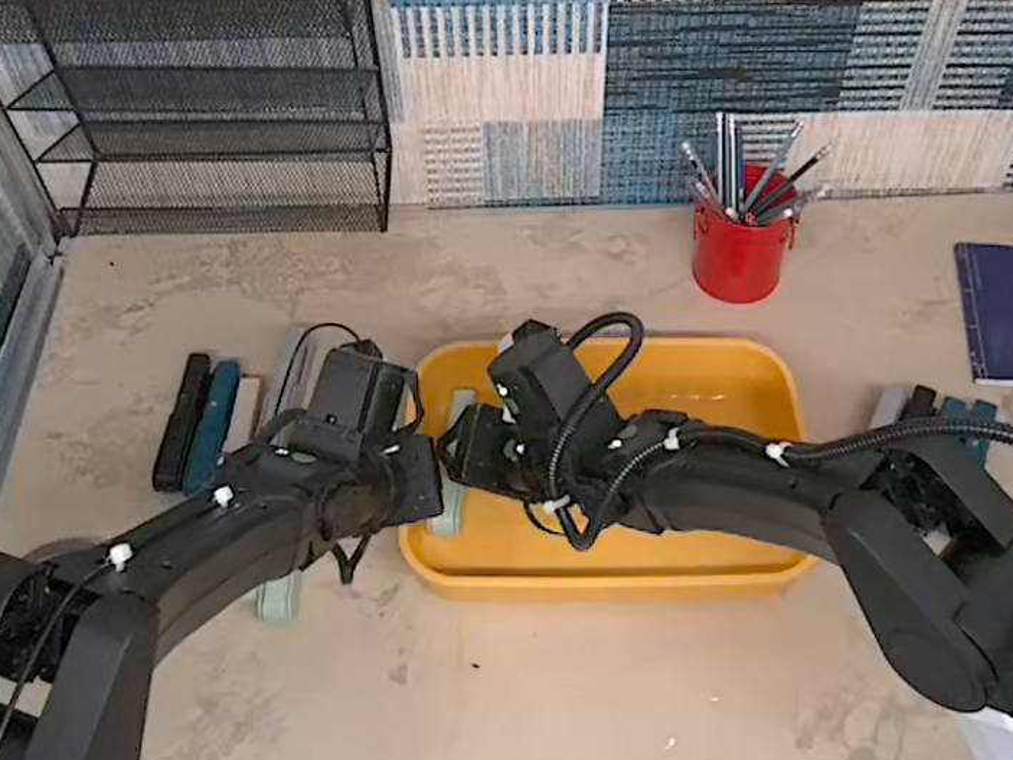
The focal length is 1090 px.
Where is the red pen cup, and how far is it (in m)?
(735, 260), 1.115 m
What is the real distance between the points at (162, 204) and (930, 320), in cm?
85.0
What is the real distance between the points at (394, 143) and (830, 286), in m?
0.494
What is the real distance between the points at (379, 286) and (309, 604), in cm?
36.9
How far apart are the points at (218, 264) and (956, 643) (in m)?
0.882
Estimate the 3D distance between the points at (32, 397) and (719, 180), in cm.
72.5
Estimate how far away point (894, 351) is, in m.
1.112
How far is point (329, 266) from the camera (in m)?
1.188
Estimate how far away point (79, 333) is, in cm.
113.2
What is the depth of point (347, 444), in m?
0.736
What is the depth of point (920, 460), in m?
0.585
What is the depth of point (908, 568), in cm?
55.9
